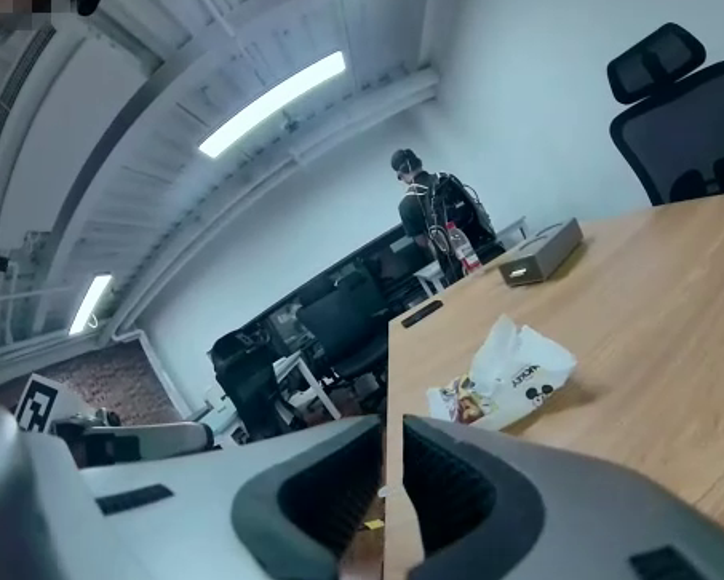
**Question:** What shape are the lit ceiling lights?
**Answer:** Long and narrow

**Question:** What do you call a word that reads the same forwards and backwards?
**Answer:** A palindrome

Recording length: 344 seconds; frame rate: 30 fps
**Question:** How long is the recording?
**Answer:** 344 seconds

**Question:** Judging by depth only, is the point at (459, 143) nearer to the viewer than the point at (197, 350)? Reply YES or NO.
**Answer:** YES

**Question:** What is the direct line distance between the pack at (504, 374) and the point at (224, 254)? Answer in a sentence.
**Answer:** The straight-line distance between the pack at (504, 374) and the point at (224, 254) is 3.59 meters.

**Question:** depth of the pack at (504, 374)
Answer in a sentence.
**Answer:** Looking through the camera, the pack at (504, 374) is about 0.21 meters away.

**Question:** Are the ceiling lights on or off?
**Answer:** They are on

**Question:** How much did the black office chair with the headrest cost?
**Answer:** The photo doesn't show what the chair cost, so I can't tell.

